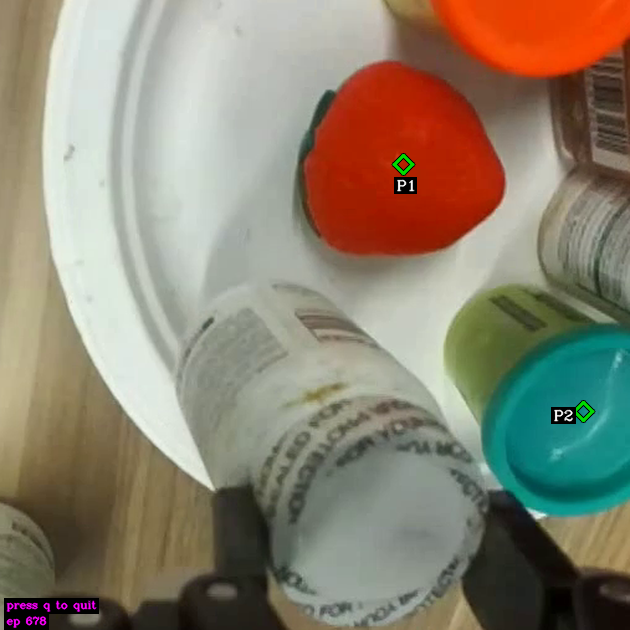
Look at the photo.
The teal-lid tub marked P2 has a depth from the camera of 22.9 cm.
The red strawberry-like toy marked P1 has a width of 4.3 cm.
